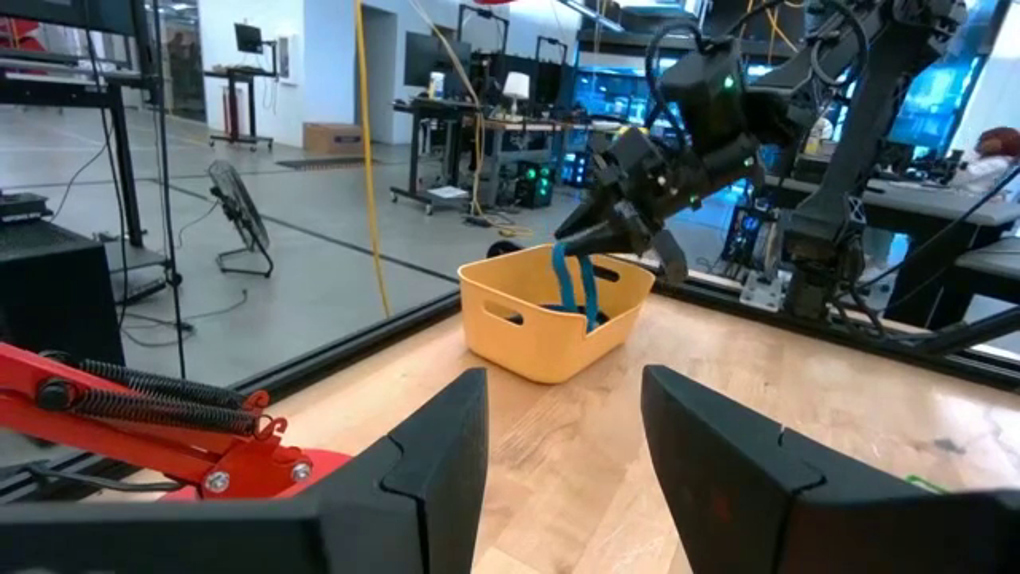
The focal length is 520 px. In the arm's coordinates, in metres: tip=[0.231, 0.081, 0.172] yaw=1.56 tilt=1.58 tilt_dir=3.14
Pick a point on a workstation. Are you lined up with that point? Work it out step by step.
Workstation: at (593, 407)
Spot straight below the gripper: below the image
Offset right in the image ~ 0.080 m
Offset up in the image ~ 0.287 m
Image right, in the arm's axes = (cos(yaw), sin(yaw)) = (cos(1.56), sin(1.56)) = (0.011, 1.000)
Image up, in the arm's axes = (-sin(yaw), cos(yaw)) = (-1.000, 0.011)
Move = offset right * image right + offset up * image up = 0.080 * (0.011, 1.000) + 0.287 * (-1.000, 0.011) = (-0.286, 0.083) m
Target = tip + move = (0.231, 0.081) + (-0.286, 0.083) = (-0.055, 0.164) m
Distance to move = sqrt((-0.286)**2 + 0.083**2) = 0.298 m
Lined up (within 0.02 m)? 0.298 >= 0.02, so no
